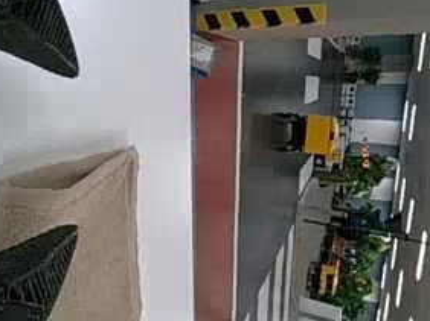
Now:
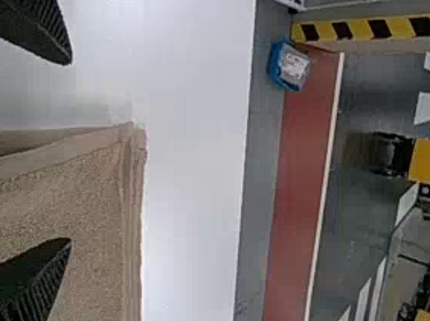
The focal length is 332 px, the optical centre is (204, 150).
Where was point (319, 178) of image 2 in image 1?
[232, 158]
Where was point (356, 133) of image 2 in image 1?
[259, 115]
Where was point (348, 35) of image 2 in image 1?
[245, 24]
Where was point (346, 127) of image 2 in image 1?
[251, 110]
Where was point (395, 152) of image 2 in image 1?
[293, 130]
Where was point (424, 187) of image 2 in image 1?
[317, 158]
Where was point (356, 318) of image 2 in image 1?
[275, 283]
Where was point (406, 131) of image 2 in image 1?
[299, 110]
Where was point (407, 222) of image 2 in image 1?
[308, 191]
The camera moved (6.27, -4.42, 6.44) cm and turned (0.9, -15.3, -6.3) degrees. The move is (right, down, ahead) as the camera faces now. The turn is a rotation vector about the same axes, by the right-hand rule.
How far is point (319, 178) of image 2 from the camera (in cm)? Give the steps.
In image 1: (232, 158)
Lens distortion: small
With the camera's turn undone = (232, 158) rotated by (-0.9, 15.3, 6.3) degrees = (324, 172)
Parallax in y = 172 − 178 = -6 px, too small to triangulate
Depth by eye ≈ 277.9 cm
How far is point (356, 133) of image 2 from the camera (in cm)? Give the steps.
In image 1: (259, 115)
Lens distortion: small
With the camera's turn undone = (259, 115) rotated by (-0.9, 15.3, 6.3) degrees = (360, 129)
Parallax in x = 360 − 356 = 4 px, too small to triangulate
Depth by eye ≈ 331.5 cm
